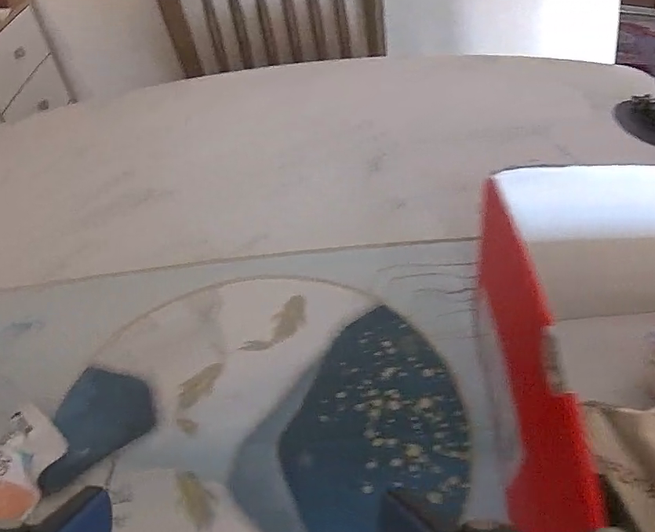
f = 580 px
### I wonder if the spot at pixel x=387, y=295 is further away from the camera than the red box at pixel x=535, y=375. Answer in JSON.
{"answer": true}

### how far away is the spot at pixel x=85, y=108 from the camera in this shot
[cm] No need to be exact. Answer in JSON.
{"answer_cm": 63}

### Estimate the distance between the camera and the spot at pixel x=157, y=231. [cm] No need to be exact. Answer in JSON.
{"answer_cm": 44}

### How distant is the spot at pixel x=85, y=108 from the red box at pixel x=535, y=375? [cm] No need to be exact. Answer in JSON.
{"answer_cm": 59}

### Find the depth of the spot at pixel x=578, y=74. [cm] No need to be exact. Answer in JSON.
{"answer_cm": 56}

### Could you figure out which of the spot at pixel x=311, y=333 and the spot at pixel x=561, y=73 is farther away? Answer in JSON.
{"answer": "spot at pixel x=561, y=73"}

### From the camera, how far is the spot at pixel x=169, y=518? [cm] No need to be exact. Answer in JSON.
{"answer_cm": 27}

